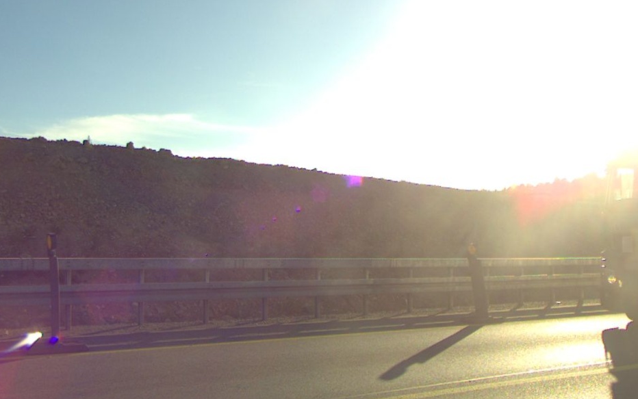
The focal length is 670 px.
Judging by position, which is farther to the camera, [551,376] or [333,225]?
[333,225]

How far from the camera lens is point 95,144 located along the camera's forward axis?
2174 centimetres

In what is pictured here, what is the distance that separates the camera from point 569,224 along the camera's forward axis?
1308 inches

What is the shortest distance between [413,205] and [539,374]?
20383mm

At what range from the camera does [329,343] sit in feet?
30.6

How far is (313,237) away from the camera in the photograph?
22.1m

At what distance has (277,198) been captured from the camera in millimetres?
23559

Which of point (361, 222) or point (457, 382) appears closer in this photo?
point (457, 382)

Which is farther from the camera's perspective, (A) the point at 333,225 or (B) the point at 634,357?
(A) the point at 333,225

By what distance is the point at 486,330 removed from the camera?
1151 cm

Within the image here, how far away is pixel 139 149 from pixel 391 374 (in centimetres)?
1670

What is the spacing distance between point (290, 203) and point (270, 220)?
5.81ft

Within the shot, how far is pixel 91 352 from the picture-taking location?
314 inches

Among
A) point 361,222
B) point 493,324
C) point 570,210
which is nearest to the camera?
point 493,324

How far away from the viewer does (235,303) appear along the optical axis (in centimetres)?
1682

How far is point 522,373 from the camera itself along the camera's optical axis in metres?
7.77

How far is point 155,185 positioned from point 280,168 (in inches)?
241

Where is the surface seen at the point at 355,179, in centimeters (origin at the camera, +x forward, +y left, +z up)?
(2770, -138, 74)

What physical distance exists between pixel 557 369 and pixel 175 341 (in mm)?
4711

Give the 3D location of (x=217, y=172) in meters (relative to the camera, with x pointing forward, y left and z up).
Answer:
(23.49, 3.60, 0.91)

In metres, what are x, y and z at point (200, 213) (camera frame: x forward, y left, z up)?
(20.59, 3.68, -0.39)

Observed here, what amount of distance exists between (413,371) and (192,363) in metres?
2.44

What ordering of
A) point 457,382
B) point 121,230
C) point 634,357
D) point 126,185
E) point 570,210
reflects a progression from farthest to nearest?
point 570,210 → point 126,185 → point 121,230 → point 634,357 → point 457,382
